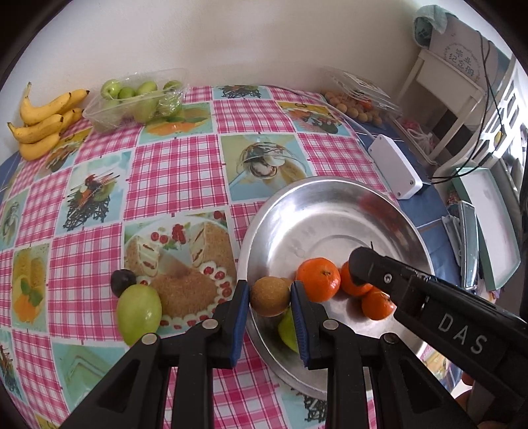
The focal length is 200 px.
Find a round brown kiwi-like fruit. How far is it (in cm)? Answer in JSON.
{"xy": [270, 296], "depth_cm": 11.3}
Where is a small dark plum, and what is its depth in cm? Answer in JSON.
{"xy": [122, 281], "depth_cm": 13.8}
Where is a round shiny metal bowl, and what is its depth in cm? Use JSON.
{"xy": [330, 211], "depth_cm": 23.3}
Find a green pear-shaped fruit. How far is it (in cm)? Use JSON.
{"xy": [288, 328], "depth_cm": 14.4}
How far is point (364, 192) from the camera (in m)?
0.227
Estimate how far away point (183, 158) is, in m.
0.234
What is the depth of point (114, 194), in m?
0.194
